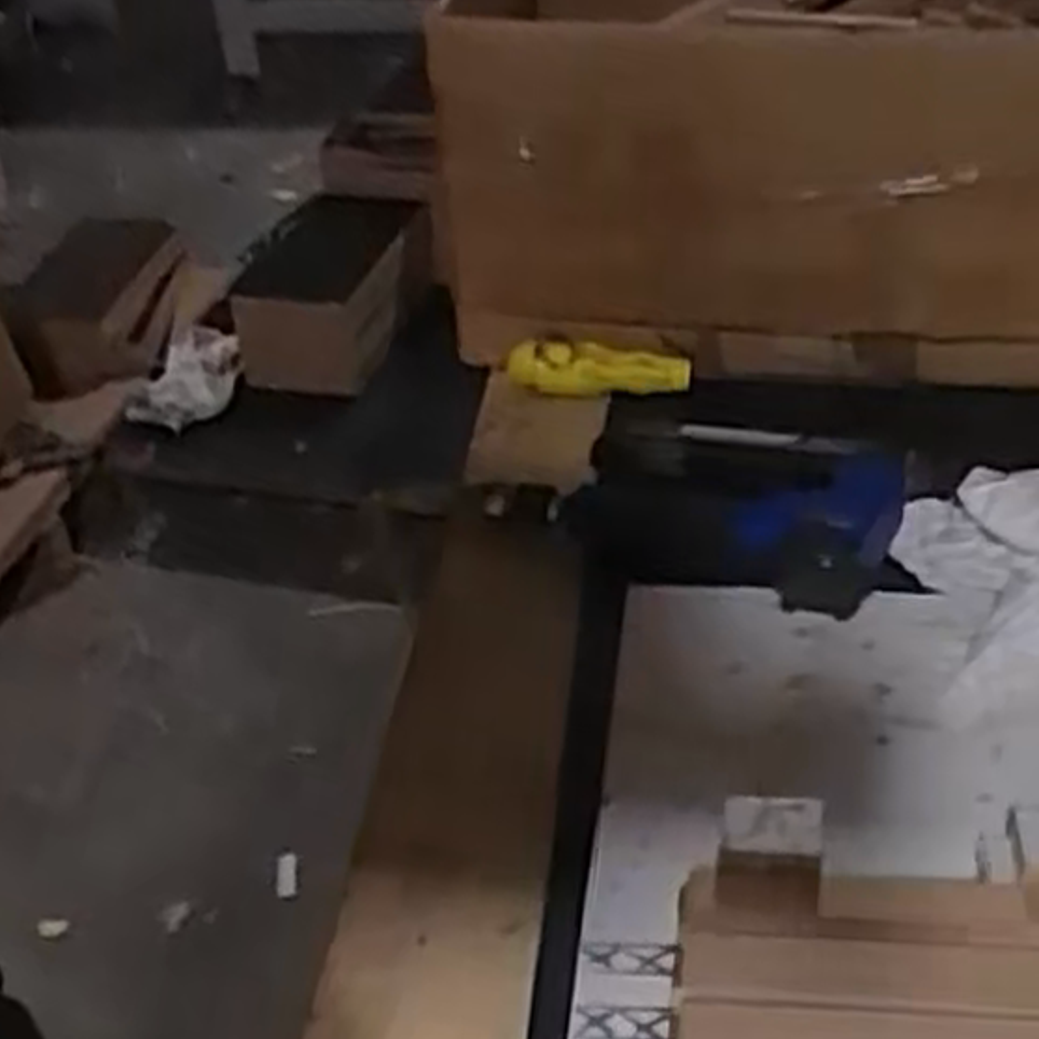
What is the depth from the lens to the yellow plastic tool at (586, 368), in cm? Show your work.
Edges: (504, 363), (690, 378)
Physical size across the view ≈ 11.7 cm
Size in the image = sqrt((690 - 504)^2 + (378 - 363)^2) = 187 px
Focal length ≈ 1500 px
Depth = focal length * physical size / size in the image = 1500 * 11.7 / 187 = 93.9 cm
